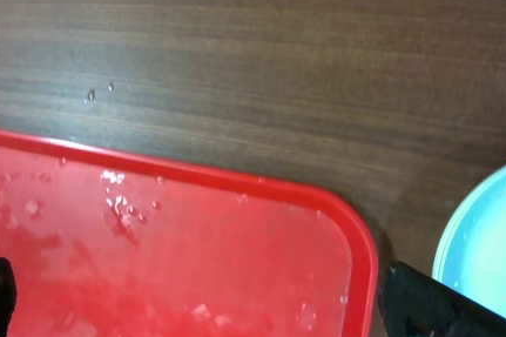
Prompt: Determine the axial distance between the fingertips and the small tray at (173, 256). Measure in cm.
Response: 15.2 centimeters

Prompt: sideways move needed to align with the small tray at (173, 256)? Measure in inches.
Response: 0.8 inches left

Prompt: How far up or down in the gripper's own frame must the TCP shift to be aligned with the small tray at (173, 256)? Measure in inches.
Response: 5.1 inches down

